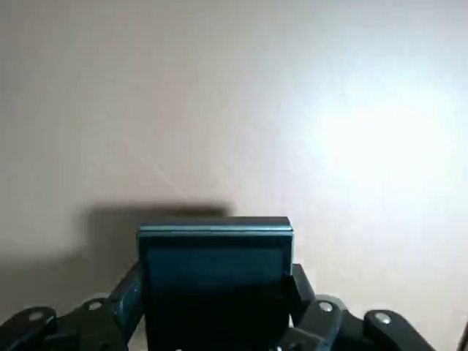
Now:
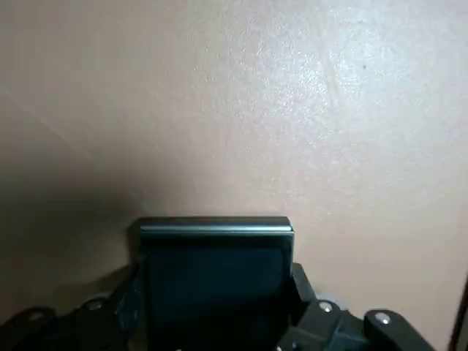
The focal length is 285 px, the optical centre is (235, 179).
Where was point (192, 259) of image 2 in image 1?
moved
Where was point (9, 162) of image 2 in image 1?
[155, 213]
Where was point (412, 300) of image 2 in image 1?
[428, 334]
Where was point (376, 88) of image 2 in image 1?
[420, 188]
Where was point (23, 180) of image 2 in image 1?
hidden
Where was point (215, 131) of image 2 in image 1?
[307, 206]
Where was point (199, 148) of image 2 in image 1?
[294, 217]
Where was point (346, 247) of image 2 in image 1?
[386, 292]
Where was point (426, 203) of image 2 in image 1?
[445, 267]
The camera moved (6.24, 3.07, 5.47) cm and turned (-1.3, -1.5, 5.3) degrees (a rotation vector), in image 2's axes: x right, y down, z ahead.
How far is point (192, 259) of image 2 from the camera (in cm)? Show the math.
Match in image 1: it moved, so can't triangulate
Estimated depth: about 13.2 cm
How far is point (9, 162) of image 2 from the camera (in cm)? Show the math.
Match in image 1: (155, 213)
Lens distortion: small
With the camera's turn undone = (155, 213) rotated by (1.3, 1.5, -5.3) degrees = (166, 213)
Parallax in x = 166 - 9 = 157 px
Pixels from centre = 166 - 235 = -69 px
Depth = (focal length * move right - pixels from centre * move ahead) / parallax = (285 * 6.24 - (-69) * 5.47) / 157 = (1778.4 - (-377.43)) / 157 = 2155.83 / 157 = 13.7 cm
